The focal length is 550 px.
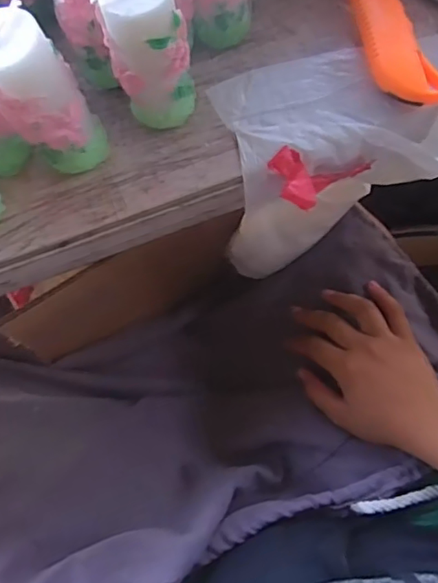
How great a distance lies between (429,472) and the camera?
1.473 feet

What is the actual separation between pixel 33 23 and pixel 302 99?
0.602ft

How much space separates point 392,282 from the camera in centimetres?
50.5

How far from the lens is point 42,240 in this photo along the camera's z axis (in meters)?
0.343

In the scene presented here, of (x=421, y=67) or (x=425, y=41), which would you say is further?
(x=425, y=41)

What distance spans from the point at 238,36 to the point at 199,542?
372 mm

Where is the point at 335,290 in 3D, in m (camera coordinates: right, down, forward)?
(0.111, -0.002, 0.513)

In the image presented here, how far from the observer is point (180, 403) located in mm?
528

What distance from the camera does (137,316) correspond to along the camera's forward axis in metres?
0.552

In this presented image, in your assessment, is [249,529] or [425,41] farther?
[249,529]

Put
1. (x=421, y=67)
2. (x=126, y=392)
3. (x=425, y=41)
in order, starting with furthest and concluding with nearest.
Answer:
1. (x=126, y=392)
2. (x=425, y=41)
3. (x=421, y=67)

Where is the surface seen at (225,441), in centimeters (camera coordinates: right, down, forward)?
(0.6, 13.3, 51.2)

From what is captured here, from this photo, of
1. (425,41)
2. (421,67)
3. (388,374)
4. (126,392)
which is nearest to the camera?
(421,67)

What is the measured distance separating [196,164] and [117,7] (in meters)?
0.116

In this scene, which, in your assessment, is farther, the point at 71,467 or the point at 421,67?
the point at 71,467

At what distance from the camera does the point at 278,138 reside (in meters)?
0.348

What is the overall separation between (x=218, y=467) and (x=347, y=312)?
177 mm

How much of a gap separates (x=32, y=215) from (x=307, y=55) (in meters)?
0.215

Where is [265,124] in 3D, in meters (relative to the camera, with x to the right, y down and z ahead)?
(0.032, -0.113, 0.356)

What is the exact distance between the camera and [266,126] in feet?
1.161

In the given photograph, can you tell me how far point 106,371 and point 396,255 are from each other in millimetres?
292

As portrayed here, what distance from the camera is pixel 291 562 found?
1.343 ft

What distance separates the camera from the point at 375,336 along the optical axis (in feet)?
1.512
